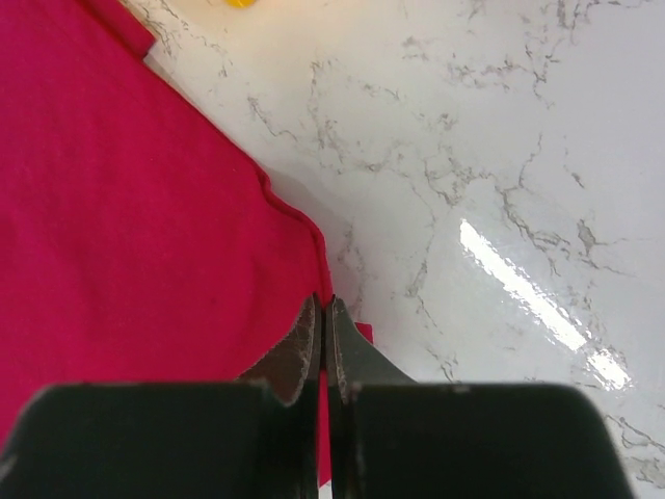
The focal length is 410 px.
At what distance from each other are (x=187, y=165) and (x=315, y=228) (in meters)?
0.06

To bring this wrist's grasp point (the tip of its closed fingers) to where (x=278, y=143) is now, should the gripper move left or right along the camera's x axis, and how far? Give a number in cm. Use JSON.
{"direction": "left", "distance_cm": 2.0}

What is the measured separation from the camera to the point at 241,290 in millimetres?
181

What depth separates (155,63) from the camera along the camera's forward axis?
0.18 metres

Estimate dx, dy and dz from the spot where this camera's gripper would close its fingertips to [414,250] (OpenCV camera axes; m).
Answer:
(0.036, -0.021, 0.019)

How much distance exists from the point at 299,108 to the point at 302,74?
0.56 inches

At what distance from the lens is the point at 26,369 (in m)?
0.21

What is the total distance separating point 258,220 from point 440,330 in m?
0.09

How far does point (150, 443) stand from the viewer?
3.1cm

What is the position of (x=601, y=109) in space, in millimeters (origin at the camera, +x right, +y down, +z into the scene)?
(101, -52, 149)

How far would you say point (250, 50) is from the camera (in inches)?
6.89

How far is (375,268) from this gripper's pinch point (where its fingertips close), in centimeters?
3.4

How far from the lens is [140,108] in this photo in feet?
0.60

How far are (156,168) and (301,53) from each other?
8.3cm

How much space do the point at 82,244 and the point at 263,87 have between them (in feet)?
0.38

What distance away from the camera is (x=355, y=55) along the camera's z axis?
0.17m

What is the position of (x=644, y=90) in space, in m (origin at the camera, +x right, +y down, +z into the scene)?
(0.114, -0.058, 0.146)

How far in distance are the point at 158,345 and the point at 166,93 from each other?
0.383ft

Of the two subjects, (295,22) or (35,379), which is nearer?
(295,22)

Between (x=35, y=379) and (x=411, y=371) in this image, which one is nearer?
(x=411, y=371)

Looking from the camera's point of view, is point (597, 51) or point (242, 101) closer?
point (597, 51)

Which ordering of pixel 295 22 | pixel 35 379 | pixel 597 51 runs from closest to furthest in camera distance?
pixel 597 51 → pixel 295 22 → pixel 35 379

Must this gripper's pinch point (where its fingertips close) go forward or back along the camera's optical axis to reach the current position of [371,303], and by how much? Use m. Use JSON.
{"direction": "forward", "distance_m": 0.025}

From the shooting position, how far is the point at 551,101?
6.01 inches

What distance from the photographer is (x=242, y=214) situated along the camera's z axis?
17.8cm

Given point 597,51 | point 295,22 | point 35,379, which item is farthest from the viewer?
point 35,379

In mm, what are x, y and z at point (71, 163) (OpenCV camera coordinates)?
(-125, -42, 194)
